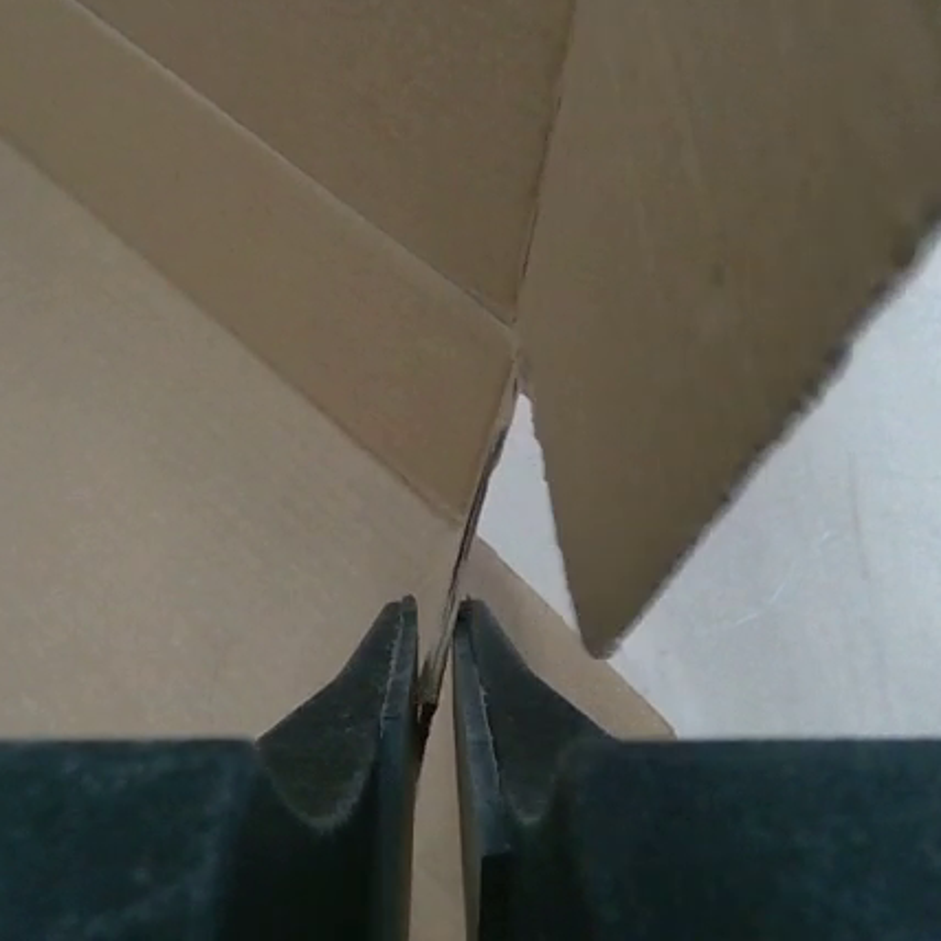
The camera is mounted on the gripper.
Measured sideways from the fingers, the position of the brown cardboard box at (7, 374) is 4 inches left.
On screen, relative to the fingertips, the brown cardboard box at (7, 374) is higher.
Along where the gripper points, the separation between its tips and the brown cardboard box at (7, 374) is 4 inches.
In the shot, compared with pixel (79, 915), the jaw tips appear higher.
